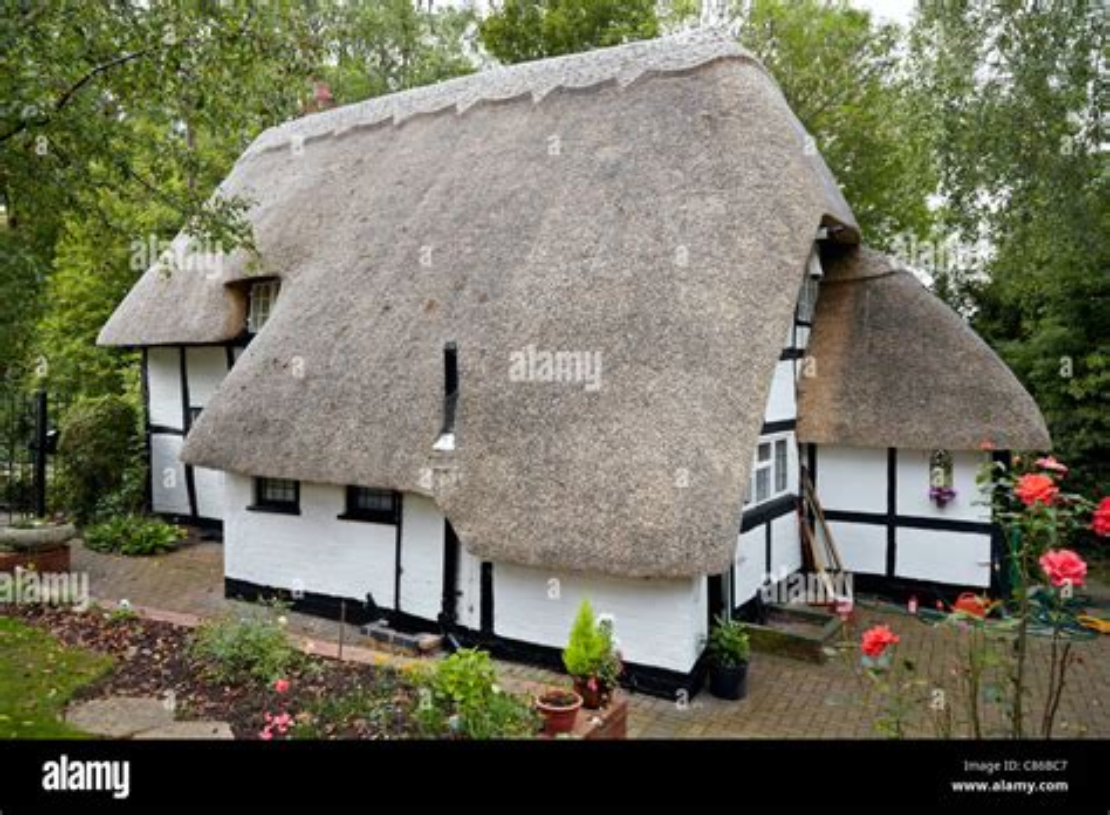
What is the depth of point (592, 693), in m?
6.738
